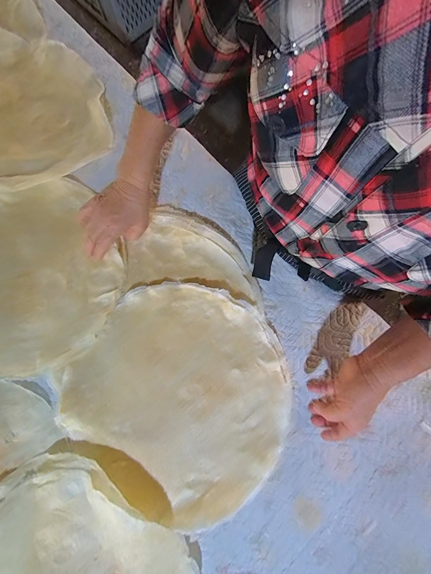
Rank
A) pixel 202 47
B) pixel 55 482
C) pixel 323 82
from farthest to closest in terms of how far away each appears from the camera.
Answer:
pixel 55 482, pixel 202 47, pixel 323 82

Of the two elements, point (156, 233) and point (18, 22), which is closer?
point (156, 233)

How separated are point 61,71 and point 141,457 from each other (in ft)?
2.50

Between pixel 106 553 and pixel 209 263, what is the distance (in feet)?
1.53

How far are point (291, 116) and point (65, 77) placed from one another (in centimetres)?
59.6

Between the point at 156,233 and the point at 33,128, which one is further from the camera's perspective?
the point at 33,128

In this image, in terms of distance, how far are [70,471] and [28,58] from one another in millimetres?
797

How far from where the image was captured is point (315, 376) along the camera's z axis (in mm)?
425

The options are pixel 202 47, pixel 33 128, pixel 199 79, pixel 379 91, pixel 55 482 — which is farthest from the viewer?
pixel 33 128

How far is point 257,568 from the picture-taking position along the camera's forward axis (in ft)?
1.25

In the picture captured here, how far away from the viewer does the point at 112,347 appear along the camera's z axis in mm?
421

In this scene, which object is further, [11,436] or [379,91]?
[11,436]

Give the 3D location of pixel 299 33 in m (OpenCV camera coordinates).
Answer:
(0.048, -0.146, 0.144)

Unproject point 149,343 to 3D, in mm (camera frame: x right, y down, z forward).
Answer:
(-112, 95, 423)

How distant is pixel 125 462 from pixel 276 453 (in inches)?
9.43

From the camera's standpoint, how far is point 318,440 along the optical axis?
0.41 m

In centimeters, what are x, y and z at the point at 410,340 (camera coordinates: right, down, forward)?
(24.2, 6.7, 31.0)

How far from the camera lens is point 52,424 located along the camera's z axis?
413mm

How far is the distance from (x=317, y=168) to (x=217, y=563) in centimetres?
55.2

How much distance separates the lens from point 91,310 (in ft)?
1.41

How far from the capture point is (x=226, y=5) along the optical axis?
174mm

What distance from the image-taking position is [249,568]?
381mm

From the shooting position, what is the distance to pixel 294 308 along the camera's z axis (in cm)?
44.8
